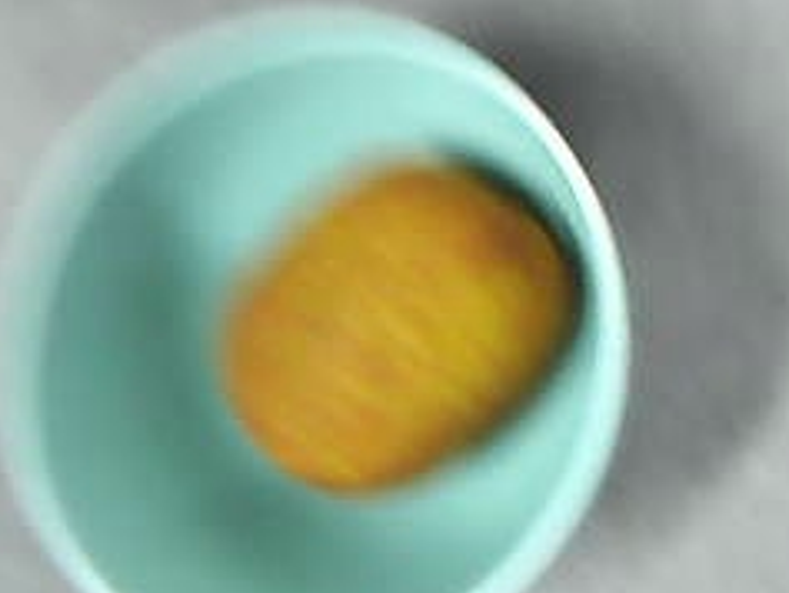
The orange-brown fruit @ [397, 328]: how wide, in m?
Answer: 0.068 m
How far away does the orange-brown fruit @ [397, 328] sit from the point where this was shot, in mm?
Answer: Close to 273 mm.
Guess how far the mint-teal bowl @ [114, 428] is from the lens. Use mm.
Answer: Maybe 305 mm.
